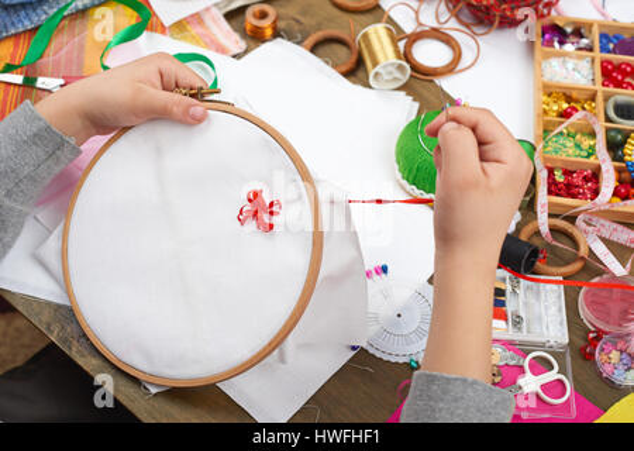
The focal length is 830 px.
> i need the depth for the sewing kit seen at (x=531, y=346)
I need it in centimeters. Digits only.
69
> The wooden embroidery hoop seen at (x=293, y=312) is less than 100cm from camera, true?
yep
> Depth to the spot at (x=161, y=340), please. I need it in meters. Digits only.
0.63
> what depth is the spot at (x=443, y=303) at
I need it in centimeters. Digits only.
60
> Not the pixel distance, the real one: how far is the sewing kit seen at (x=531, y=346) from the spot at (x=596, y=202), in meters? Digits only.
0.14
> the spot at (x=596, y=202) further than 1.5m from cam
nope
